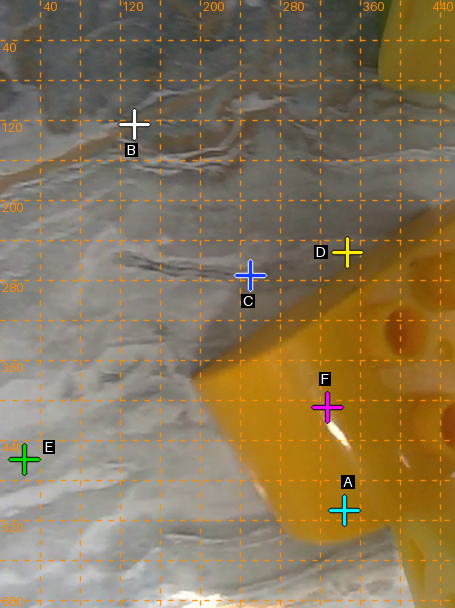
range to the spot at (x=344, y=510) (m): 0.08
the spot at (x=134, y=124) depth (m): 0.09
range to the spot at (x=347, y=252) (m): 0.11
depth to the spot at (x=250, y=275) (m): 0.10
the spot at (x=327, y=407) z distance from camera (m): 0.08
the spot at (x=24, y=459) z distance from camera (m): 0.08
